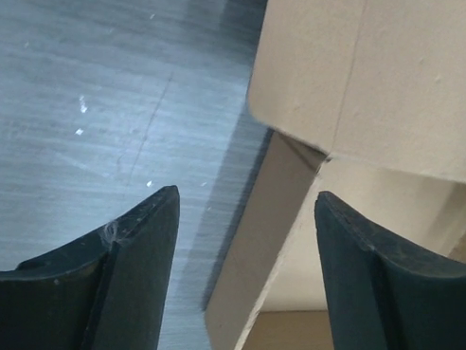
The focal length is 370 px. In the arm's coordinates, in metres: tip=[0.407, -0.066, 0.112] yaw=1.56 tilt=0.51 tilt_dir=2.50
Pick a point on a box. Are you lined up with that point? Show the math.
Box: at (268, 326)
Spot straight below the gripper: (195, 107)
Error right in the picture ≈ 0.052 m
Error up in the picture ≈ -0.209 m
Picture right, in the arm's axes = (cos(yaw), sin(yaw)) = (cos(1.56), sin(1.56)) = (0.011, 1.000)
Picture up, in the arm's axes = (-sin(yaw), cos(yaw)) = (-1.000, 0.011)
Move = error right × picture right + error up × picture up = 0.052 × (0.011, 1.000) + (-0.209) × (-1.000, 0.011) = (0.210, 0.050) m
New position = tip + move = (0.407, -0.066) + (0.210, 0.050) = (0.617, -0.016) m
Length of the move = √(0.210² + 0.050²) = 0.216 m
Lined up (within 0.02 m)? 0.216 ≥ 0.02, so no
